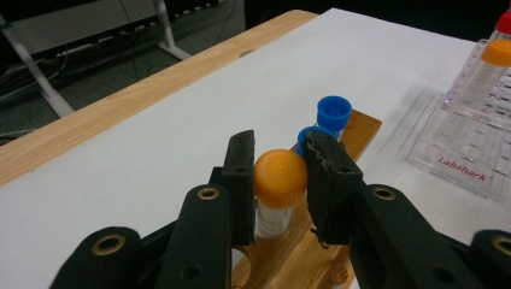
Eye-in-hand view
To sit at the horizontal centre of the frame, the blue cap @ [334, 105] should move left.
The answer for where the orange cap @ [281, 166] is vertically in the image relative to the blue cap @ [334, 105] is down.
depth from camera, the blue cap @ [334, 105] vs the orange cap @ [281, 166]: farther
